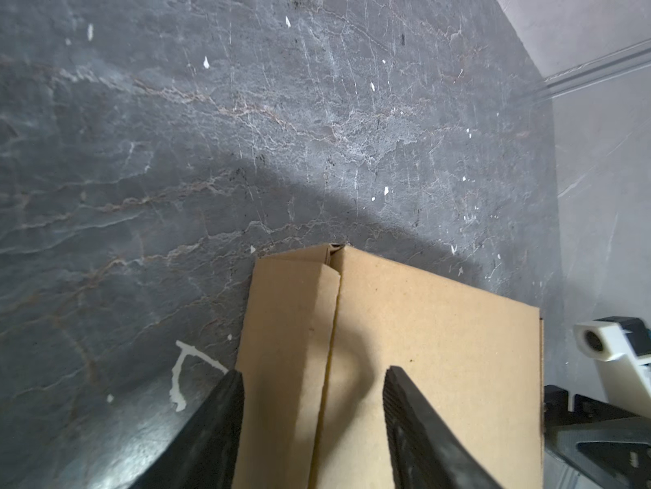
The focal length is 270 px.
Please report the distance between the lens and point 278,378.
roughly 3.7 in

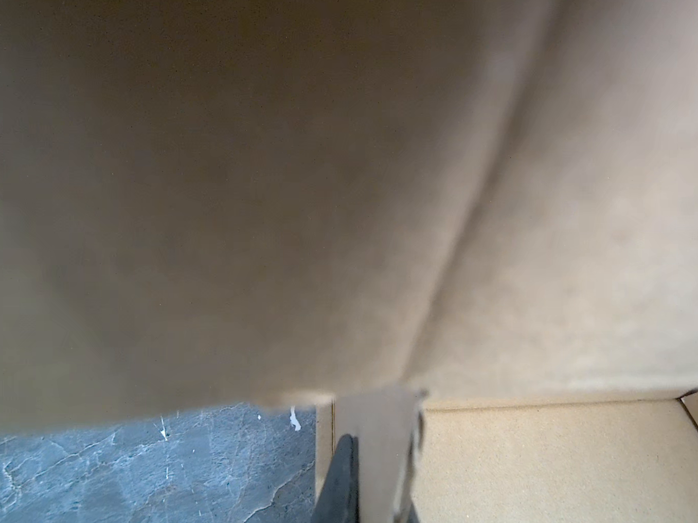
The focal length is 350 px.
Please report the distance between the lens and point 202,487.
roughly 7.7 in

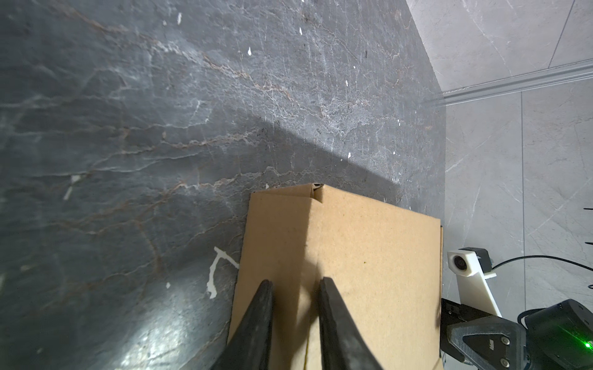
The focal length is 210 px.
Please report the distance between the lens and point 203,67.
roughly 4.2 in

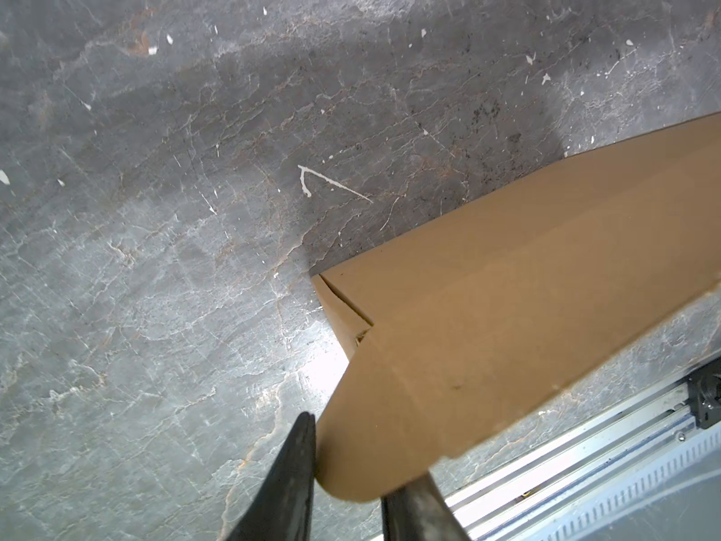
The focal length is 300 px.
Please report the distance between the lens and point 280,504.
roughly 2.6 in

